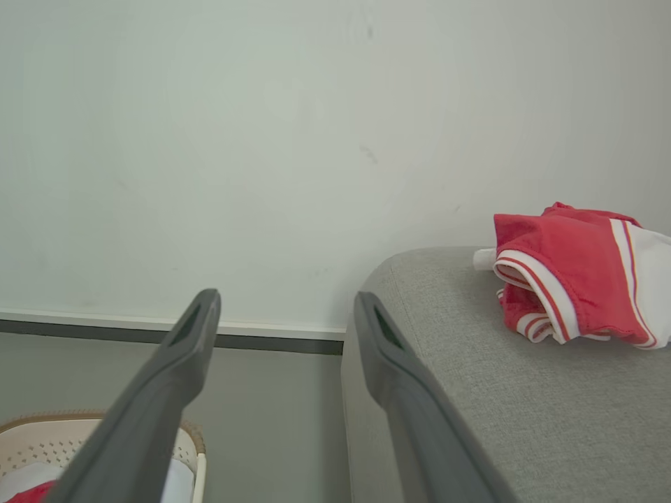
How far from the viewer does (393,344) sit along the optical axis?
0.087 metres

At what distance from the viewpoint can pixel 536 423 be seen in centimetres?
24.1

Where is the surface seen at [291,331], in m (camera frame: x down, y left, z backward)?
(0.170, 0.096, -0.708)

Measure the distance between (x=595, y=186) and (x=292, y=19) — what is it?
0.540 m

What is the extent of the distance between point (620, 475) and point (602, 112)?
0.536m

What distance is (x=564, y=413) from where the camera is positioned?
0.244m

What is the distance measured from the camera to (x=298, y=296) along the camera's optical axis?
0.680m

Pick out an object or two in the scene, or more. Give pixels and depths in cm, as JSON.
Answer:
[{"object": "grey upholstered sofa", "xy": [544, 419], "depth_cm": 24.2}]

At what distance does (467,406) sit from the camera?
10.40 inches

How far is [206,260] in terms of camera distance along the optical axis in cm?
63.1

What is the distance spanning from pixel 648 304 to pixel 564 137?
1.233 feet

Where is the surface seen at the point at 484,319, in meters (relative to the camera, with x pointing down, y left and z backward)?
(0.065, -0.140, -0.338)

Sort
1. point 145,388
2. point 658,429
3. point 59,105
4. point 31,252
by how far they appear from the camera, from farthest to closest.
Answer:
point 31,252 → point 59,105 → point 658,429 → point 145,388

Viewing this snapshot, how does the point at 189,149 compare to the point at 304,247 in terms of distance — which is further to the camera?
the point at 304,247

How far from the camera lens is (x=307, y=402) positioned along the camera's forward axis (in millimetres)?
634

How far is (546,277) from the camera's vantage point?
27.9 centimetres

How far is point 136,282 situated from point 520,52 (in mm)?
750

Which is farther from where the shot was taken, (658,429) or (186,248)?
(186,248)
